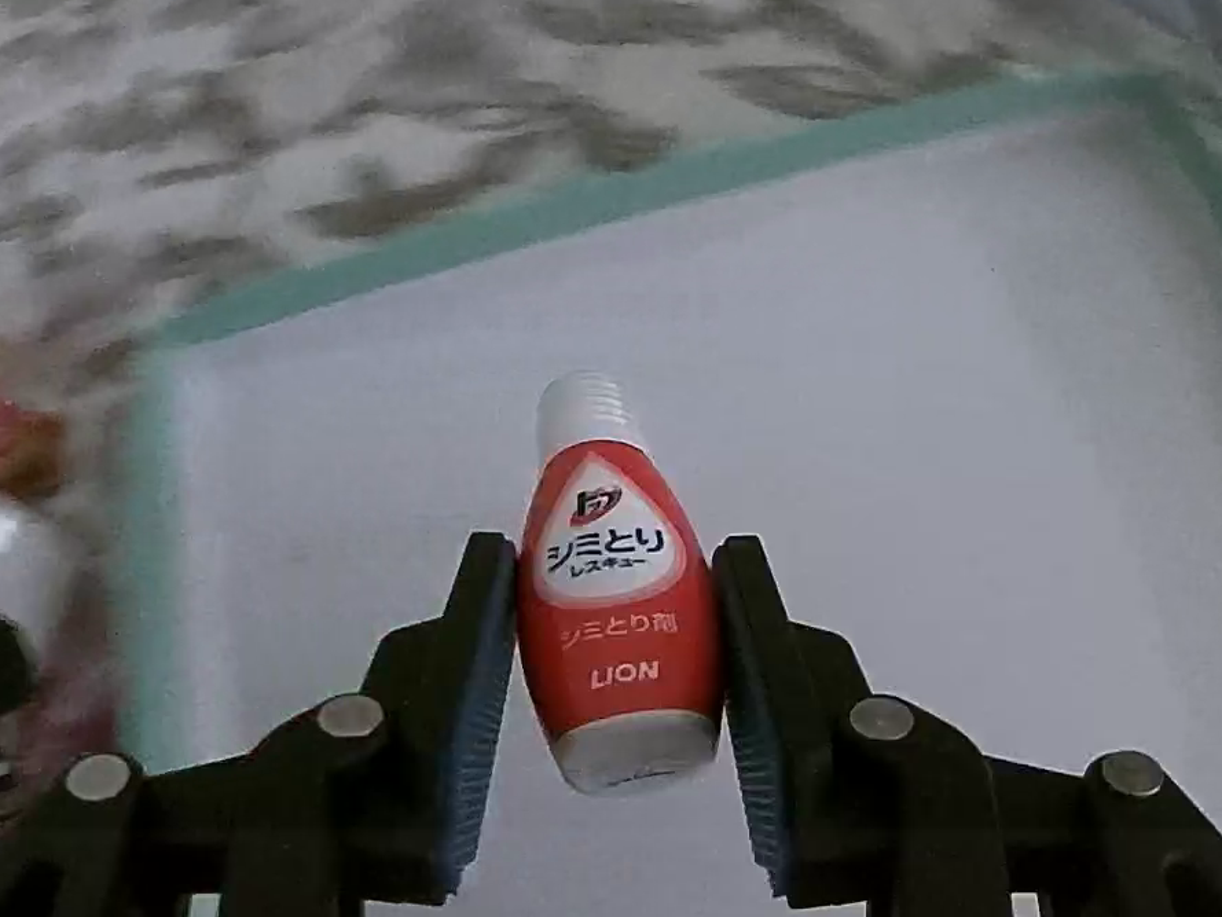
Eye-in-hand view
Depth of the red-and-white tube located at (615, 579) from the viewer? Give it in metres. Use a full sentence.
The red-and-white tube located at (615, 579) has a depth from the camera of 0.106 m.
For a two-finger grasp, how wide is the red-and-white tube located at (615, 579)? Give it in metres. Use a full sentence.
The red-and-white tube located at (615, 579) is roughly 0.025 m across.
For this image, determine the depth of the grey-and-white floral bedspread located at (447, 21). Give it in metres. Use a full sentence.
The grey-and-white floral bedspread located at (447, 21) appears at a camera distance of 0.293 m.
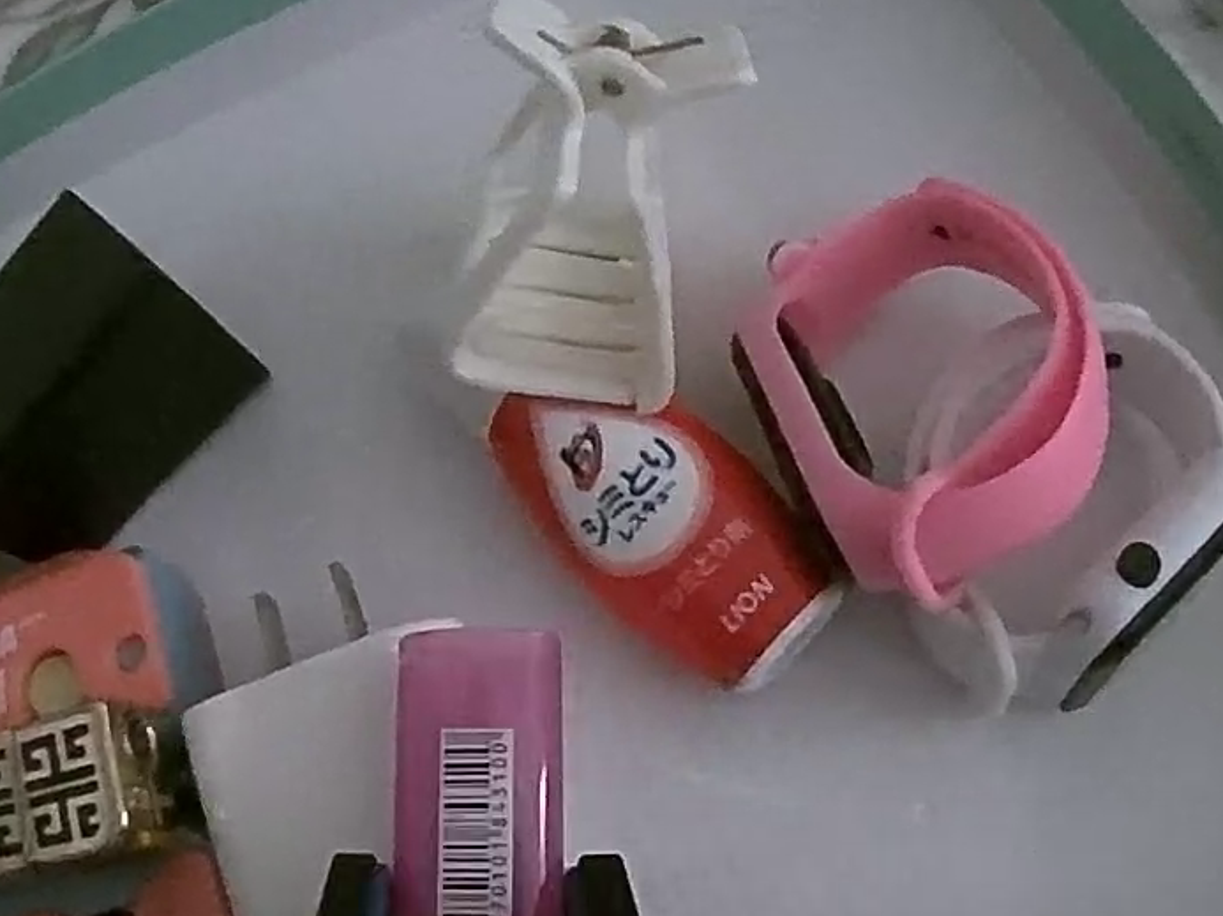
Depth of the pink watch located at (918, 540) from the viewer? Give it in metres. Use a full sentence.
The pink watch located at (918, 540) has a depth from the camera of 0.118 m.
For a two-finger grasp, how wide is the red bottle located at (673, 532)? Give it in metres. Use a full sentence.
The red bottle located at (673, 532) is roughly 0.027 m across.
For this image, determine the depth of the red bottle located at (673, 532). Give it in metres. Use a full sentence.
The red bottle located at (673, 532) appears at a camera distance of 0.140 m.
